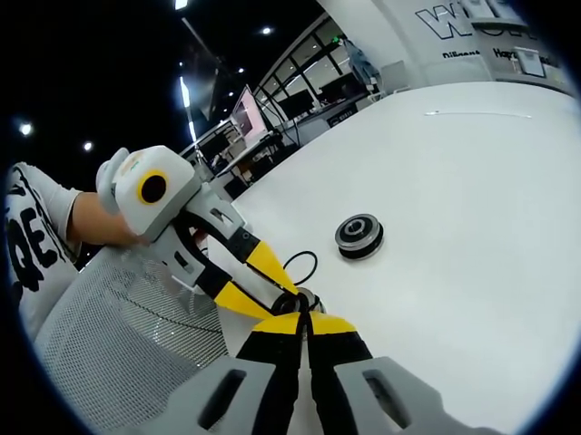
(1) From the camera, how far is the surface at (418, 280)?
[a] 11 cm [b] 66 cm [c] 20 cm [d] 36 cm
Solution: [a]
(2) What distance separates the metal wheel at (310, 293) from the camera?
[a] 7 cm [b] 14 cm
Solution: [b]
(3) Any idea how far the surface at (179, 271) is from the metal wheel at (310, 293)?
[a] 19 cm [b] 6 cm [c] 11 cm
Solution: [c]
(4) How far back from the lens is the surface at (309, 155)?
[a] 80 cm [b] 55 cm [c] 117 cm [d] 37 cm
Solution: [b]
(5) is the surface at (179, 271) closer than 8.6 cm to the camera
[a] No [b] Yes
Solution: [a]
